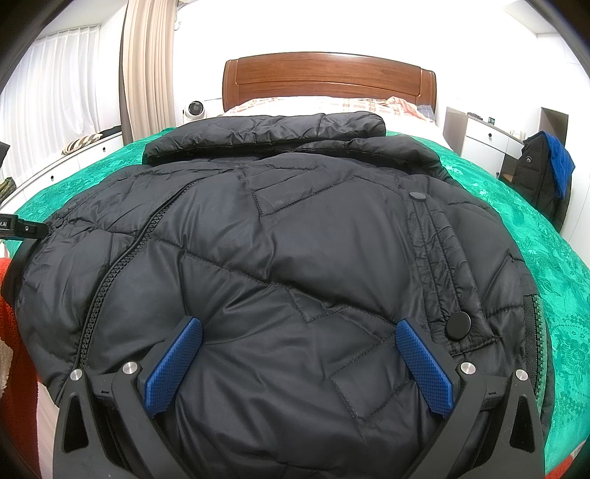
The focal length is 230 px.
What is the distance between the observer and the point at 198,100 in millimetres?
1848

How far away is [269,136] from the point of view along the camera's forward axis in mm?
252

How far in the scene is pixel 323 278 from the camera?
0.330 ft

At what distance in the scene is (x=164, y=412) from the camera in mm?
52

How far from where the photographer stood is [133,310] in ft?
0.271

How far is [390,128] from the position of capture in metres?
1.124

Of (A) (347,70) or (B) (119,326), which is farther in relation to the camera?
(A) (347,70)

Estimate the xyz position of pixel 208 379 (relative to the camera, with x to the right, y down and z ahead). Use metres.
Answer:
(-0.034, 0.049, 0.073)

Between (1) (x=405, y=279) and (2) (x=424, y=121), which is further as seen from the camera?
(2) (x=424, y=121)

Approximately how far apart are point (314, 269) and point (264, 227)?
3.4 centimetres

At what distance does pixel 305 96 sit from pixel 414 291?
1835 mm

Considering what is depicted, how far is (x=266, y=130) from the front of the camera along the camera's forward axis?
0.253m

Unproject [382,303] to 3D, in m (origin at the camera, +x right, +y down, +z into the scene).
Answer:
(0.040, 0.024, 0.098)

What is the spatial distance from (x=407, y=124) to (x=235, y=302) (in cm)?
162.4

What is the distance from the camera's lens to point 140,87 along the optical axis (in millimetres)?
1418

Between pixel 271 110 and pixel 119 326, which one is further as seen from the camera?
pixel 271 110

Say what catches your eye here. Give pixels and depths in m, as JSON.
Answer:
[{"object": "black quilted puffer jacket", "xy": [295, 258], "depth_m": 0.103}, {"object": "wooden headboard", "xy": [328, 80], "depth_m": 1.472}]

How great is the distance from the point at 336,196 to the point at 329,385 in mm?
108
